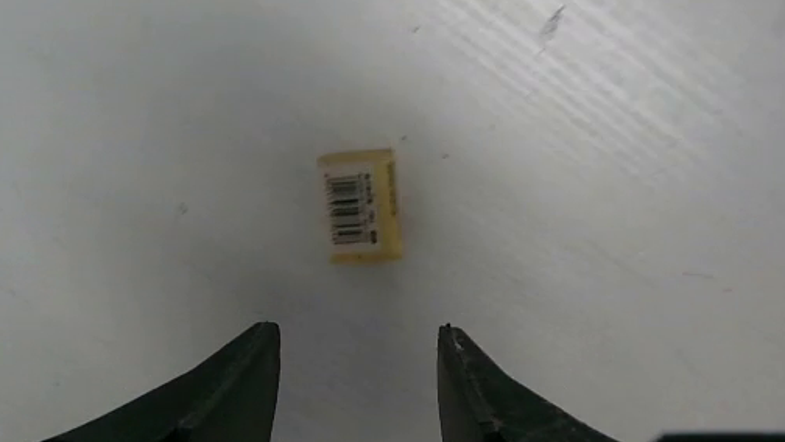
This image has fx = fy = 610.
How far away is the small yellow block from the hand's fingertips? Tell me briefly.

Approximately 4.6cm.

